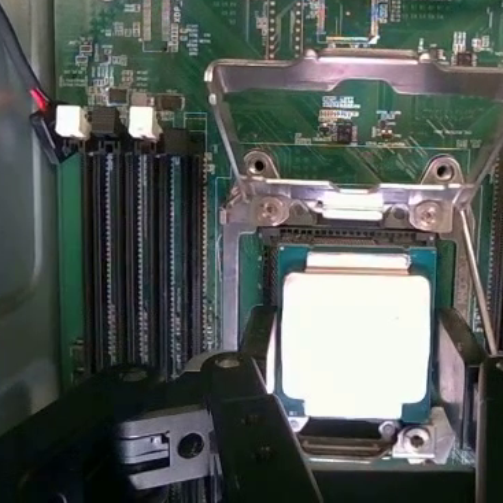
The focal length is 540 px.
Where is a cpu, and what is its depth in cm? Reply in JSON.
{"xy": [355, 354], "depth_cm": 14.5}
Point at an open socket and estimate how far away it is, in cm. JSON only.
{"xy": [344, 217], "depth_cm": 15.9}
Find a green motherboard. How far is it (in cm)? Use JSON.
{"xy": [284, 11], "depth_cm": 16.1}
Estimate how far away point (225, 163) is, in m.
0.166
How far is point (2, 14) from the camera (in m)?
0.139
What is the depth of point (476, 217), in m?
0.163
